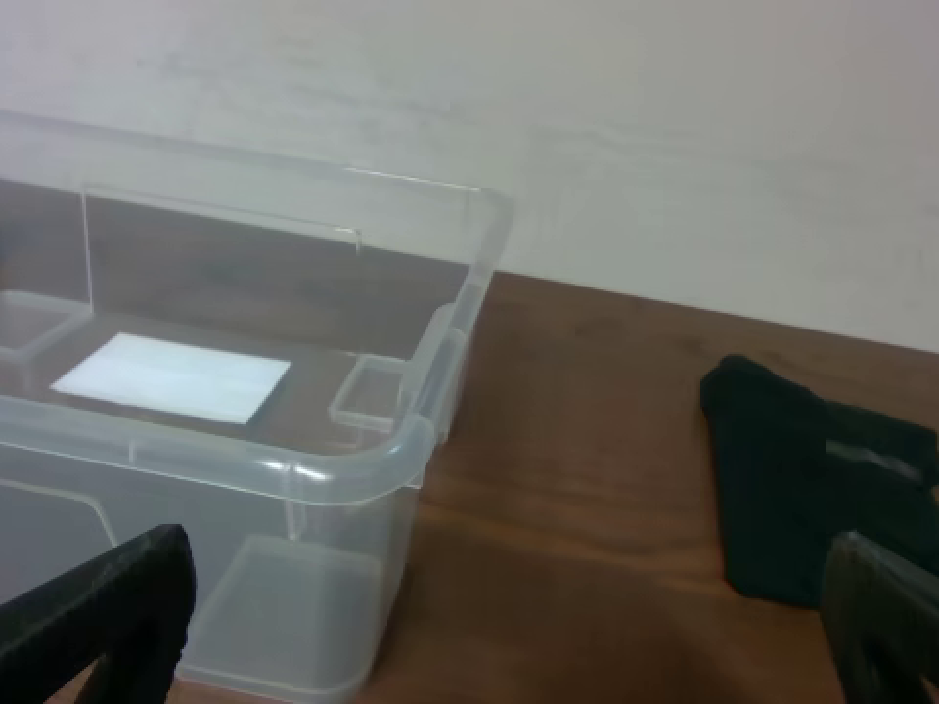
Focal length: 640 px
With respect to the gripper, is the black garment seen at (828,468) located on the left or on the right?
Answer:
Right.
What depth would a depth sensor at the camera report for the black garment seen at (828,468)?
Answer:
36 cm.
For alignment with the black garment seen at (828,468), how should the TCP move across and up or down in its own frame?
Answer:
Right 18 cm, down 14 cm.
